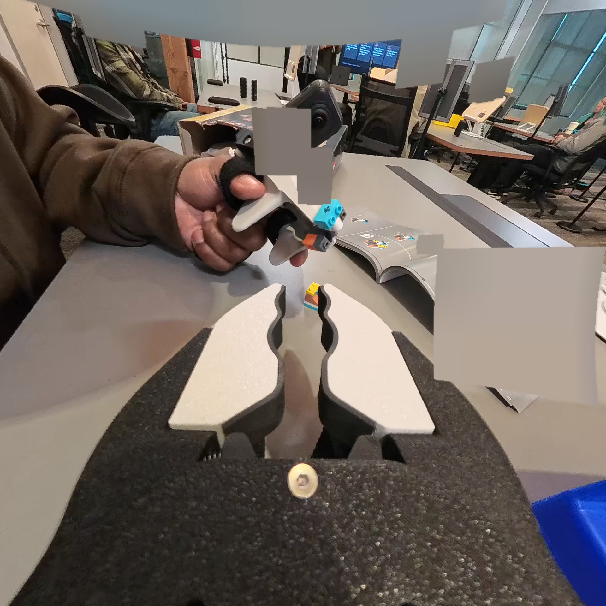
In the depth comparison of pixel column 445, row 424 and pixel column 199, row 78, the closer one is pixel column 445, row 424.
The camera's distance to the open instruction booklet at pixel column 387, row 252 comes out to 31.0cm.
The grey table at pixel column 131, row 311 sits 22.2cm from the camera.
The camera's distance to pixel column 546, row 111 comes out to 342.6cm.
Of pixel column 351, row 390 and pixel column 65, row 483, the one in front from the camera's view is pixel column 351, row 390.
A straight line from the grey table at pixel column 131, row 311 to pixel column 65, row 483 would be 12.6cm long.
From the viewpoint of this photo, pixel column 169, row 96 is 162.9cm away.
